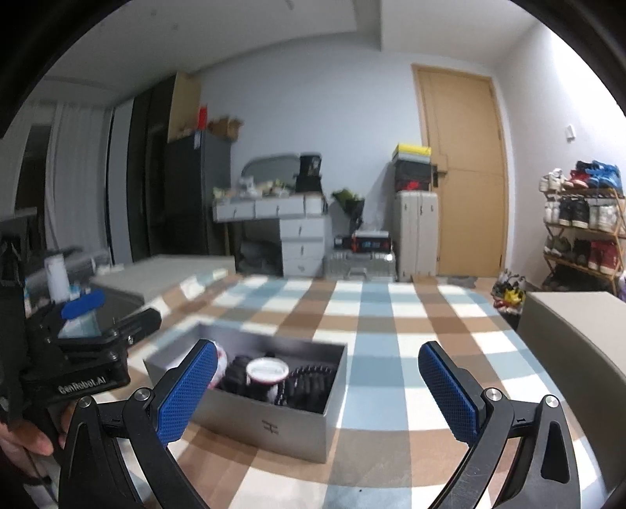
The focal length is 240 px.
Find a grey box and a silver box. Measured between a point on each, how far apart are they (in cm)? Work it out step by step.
Grey box: pixel (298, 434), depth ≈ 14.3 cm
Silver box: pixel (342, 264), depth ≈ 152.0 cm
Difference across the image ≈ 23.1 cm
Depth difference = 152.0 - 14.3 = 137.7 cm
Straight-line distance = √(difference across the image² + depth difference²) = √(23.1² + 137.7²) = 139.6 cm
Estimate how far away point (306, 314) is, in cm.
43.6
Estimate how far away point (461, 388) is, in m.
0.068
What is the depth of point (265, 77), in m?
1.884
